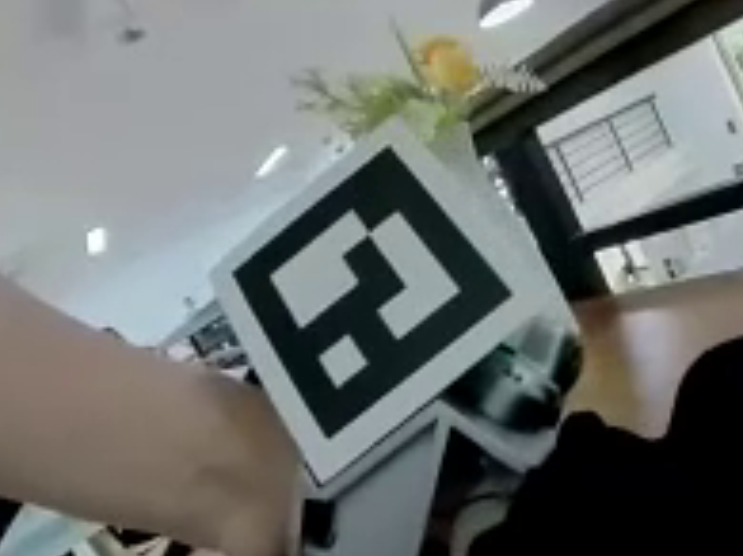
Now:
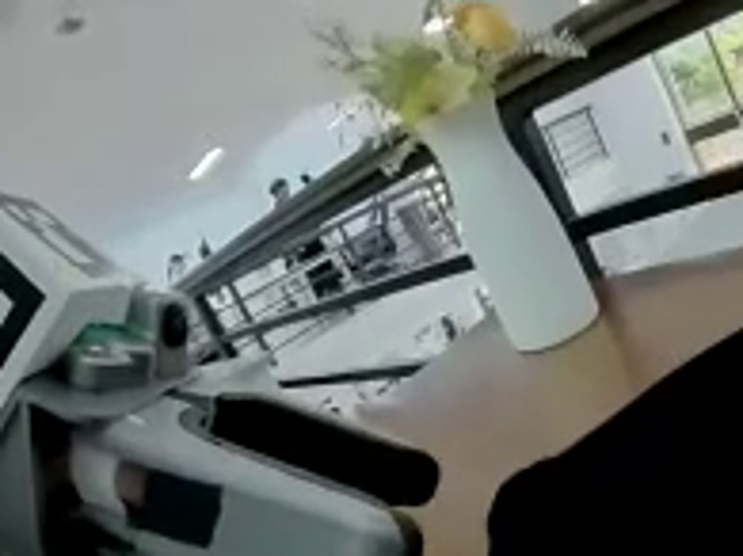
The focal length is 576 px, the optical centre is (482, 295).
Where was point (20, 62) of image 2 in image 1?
[87, 73]
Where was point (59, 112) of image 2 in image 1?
[126, 119]
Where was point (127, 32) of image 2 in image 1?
[188, 40]
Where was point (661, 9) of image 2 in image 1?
[644, 27]
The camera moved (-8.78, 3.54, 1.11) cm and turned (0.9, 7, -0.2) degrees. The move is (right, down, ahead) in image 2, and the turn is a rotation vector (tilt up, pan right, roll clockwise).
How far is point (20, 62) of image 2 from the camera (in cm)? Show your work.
Match in image 1: (87, 73)
Lens distortion: too large to triangulate
Depth ≈ 326.4 cm
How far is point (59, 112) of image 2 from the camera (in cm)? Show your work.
Match in image 1: (126, 119)
Lens distortion: too large to triangulate
Depth ≈ 374.7 cm
